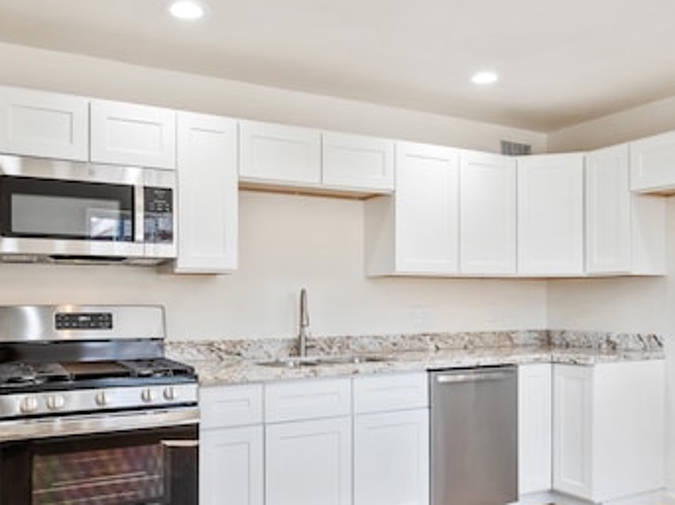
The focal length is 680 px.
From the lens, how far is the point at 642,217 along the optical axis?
4.04 meters

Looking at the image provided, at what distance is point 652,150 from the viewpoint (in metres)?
3.91

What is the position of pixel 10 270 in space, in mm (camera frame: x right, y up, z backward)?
(-1532, -89, -3204)

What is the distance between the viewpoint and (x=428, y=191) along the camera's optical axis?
4007 mm

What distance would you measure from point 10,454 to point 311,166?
6.51 ft

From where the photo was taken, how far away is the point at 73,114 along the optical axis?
10.1 feet

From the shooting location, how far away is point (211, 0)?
2.89 meters

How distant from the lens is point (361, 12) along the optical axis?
3.00 meters

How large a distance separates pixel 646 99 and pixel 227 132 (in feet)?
8.46

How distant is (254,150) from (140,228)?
726 millimetres

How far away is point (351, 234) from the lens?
4.15 metres

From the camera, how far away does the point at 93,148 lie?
311 centimetres

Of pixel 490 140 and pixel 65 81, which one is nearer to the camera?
pixel 65 81

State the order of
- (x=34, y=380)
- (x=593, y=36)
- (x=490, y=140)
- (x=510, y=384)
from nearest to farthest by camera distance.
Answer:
1. (x=34, y=380)
2. (x=593, y=36)
3. (x=510, y=384)
4. (x=490, y=140)

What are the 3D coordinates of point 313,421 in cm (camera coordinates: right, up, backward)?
(-11, -82, -324)

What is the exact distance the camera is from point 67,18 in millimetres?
3051

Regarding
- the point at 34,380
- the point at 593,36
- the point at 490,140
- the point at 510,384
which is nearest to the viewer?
the point at 34,380

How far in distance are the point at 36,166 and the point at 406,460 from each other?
7.45 feet

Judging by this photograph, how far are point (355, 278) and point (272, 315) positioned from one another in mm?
601

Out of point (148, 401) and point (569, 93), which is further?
point (569, 93)

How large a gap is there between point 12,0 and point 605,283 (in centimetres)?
370

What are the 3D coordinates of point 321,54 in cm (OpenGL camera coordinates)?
(-8, 97, -346)
